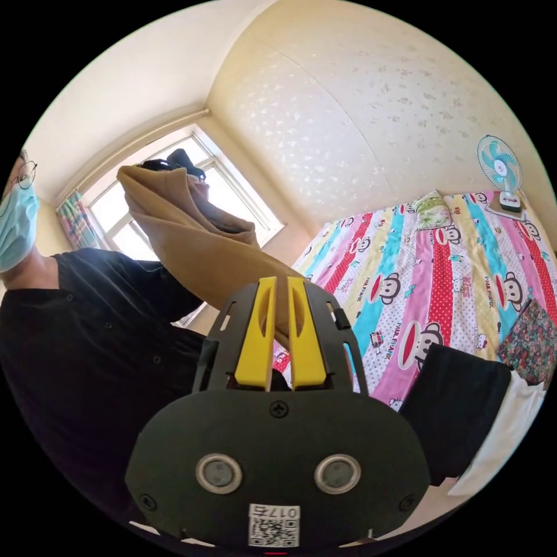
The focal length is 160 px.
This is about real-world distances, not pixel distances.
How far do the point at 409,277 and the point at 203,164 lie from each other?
225.1cm

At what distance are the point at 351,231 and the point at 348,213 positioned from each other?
0.328 meters

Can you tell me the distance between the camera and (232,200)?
179.7 cm

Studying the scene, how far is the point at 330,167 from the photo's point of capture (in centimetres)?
119.2

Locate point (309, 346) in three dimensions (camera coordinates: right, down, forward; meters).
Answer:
(0.014, 0.028, 0.071)

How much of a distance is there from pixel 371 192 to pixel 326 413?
1.574 m

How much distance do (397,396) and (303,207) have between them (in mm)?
1918

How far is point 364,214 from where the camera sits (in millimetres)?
1313

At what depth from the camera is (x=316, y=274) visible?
45.28 inches

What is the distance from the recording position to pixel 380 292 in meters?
0.681

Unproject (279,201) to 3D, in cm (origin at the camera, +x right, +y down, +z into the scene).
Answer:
(0.4, -102.3, 184.7)

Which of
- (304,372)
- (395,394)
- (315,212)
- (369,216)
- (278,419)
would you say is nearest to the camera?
(278,419)

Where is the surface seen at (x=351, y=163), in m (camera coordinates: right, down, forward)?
(0.600, -0.991, 1.044)

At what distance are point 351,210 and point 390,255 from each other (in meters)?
0.835

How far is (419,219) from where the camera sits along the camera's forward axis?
0.764 m

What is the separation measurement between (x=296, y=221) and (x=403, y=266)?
154.3cm

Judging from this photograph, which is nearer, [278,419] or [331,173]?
[278,419]

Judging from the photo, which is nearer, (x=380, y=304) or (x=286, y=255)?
(x=380, y=304)

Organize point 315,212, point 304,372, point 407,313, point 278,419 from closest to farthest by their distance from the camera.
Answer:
point 278,419, point 304,372, point 407,313, point 315,212

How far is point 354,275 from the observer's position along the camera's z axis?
88.2 cm

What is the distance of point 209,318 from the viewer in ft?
4.988

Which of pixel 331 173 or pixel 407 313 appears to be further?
pixel 331 173

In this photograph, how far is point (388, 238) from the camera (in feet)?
2.944
